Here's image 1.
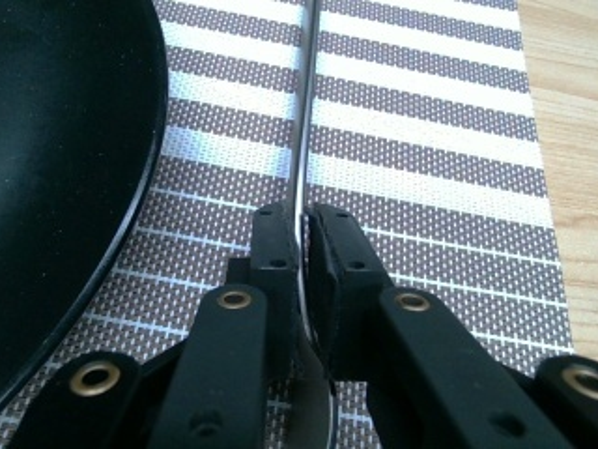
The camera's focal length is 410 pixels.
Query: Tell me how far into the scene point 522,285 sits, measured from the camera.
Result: 4.9 in
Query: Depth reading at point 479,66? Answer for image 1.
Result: 6.3 in
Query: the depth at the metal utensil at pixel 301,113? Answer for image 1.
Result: 5.2 in
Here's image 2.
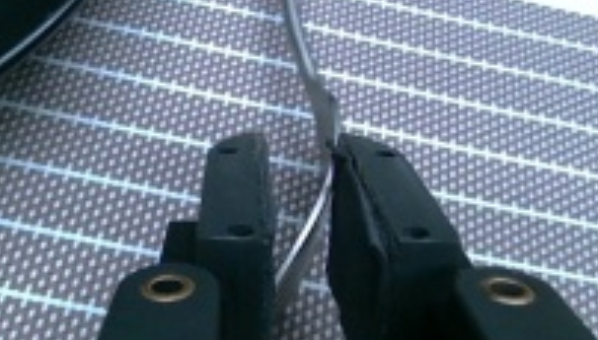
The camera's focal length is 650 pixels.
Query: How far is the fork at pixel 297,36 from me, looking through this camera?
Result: 5.8 in
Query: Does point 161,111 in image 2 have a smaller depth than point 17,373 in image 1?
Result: no
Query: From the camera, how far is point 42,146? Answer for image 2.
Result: 4.9 in
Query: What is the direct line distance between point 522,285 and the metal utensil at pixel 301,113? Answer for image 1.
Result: 3.3 in
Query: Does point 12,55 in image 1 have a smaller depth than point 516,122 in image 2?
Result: yes
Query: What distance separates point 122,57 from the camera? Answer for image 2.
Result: 5.5 in
